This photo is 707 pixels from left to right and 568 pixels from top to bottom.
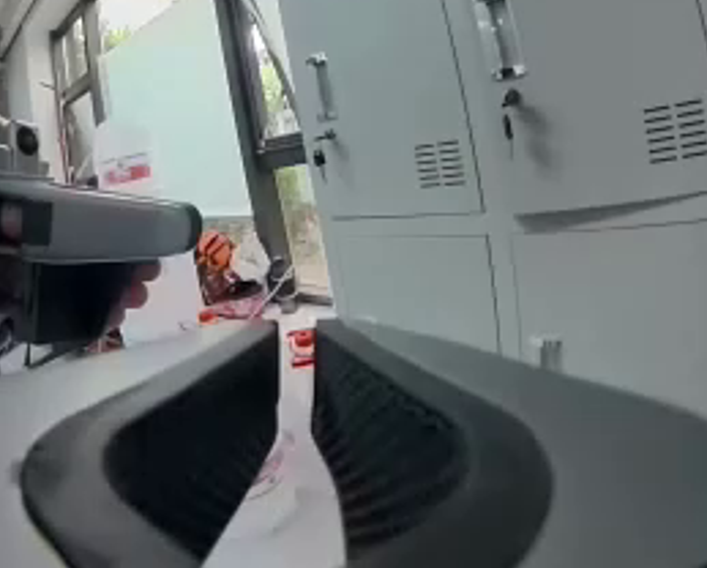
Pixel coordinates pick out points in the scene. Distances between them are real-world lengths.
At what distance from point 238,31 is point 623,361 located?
2.020 metres

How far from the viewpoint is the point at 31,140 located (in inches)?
7.31

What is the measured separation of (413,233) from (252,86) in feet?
5.298

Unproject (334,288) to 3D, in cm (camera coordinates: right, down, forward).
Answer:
(-3.3, 0.8, 75.0)

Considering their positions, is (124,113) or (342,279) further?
(124,113)

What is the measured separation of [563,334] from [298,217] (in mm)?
1587

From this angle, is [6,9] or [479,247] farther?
[6,9]

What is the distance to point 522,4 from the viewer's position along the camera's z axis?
1.285 feet

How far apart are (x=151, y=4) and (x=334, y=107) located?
2.534 m

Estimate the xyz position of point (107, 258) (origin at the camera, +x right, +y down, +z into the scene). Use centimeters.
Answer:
(-10.3, -0.5, 16.0)

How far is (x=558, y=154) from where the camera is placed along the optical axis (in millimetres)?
450

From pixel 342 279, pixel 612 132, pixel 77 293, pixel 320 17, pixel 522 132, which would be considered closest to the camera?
pixel 77 293

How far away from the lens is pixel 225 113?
198.7 cm

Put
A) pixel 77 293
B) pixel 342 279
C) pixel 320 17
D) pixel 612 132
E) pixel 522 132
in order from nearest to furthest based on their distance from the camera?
pixel 77 293
pixel 612 132
pixel 522 132
pixel 320 17
pixel 342 279

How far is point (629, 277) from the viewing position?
1.563 ft

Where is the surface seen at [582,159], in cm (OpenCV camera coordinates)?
(26.6, -12.4, 43.9)

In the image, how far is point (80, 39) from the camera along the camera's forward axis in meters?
2.771

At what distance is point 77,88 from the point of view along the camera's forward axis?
9.446 ft

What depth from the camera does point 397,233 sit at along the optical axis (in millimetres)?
636

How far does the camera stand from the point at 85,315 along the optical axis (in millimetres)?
205

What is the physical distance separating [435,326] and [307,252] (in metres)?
1.434

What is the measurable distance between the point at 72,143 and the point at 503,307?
4.122 meters

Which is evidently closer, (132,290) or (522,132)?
(132,290)
